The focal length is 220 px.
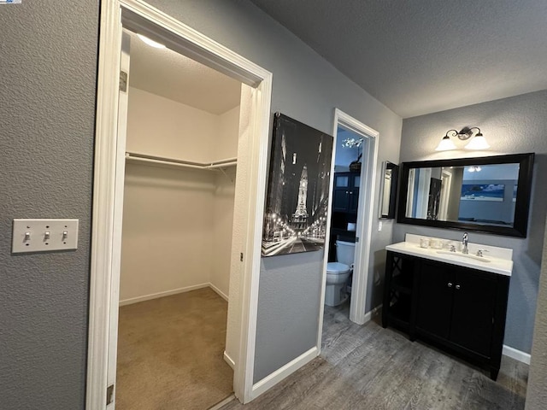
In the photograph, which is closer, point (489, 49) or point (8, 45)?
point (8, 45)

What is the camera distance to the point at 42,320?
80cm

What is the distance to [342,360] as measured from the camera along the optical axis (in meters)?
1.89

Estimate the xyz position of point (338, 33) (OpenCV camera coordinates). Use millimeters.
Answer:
(428, -1136, 1466)

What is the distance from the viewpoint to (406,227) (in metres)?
2.76

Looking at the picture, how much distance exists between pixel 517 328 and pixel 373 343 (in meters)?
1.31

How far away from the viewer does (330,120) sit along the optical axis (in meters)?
1.84

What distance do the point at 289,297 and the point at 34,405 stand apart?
1.30 metres

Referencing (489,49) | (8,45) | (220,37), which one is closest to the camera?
(8,45)

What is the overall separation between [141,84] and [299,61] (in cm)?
186

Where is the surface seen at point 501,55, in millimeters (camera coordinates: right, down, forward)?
(1604, -1050, 1558)

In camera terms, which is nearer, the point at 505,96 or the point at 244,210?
the point at 244,210

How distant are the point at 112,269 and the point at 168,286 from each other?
7.46ft

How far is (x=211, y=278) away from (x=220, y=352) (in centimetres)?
143

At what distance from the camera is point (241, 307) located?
147cm

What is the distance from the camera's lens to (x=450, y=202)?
8.03 feet

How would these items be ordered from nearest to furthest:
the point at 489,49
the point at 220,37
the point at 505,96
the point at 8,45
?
the point at 8,45, the point at 220,37, the point at 489,49, the point at 505,96

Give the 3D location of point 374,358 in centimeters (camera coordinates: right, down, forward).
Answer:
(89, 135, 194)

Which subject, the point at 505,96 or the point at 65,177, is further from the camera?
the point at 505,96

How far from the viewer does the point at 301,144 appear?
1.57m

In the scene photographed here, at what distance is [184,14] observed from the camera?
3.45 ft

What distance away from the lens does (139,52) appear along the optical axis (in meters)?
1.82

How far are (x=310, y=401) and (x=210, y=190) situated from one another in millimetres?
2577
